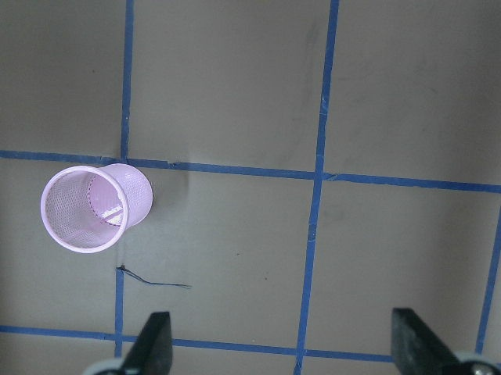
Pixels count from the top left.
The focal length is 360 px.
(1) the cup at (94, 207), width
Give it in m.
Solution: 0.120 m.
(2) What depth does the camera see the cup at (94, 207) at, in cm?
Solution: 45.7 cm.
